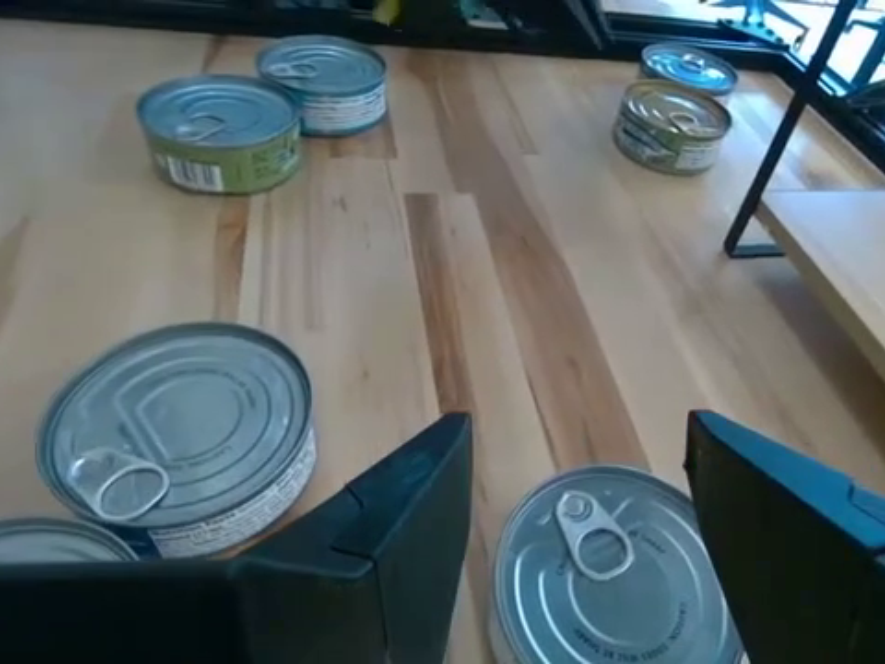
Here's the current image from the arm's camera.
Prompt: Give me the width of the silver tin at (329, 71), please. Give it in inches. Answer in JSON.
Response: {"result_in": 2.6}

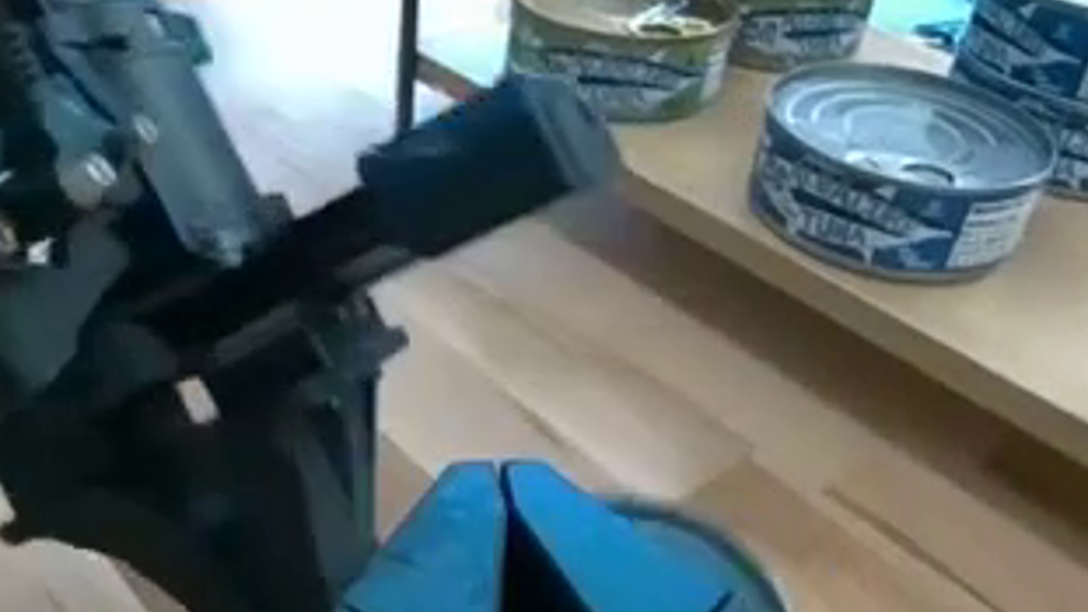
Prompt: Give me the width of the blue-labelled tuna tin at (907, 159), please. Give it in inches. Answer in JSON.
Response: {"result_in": 3.0}

